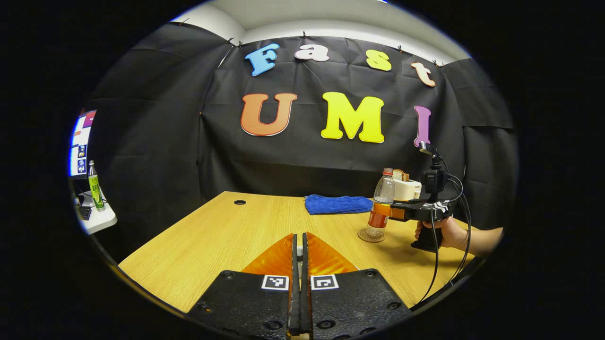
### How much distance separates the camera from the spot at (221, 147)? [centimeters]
74.3

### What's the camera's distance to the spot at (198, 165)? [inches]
28.9

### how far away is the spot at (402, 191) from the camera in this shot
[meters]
0.527

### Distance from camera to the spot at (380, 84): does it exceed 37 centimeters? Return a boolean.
true

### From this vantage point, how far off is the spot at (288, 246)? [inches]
4.7

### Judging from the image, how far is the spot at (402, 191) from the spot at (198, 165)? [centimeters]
105.4

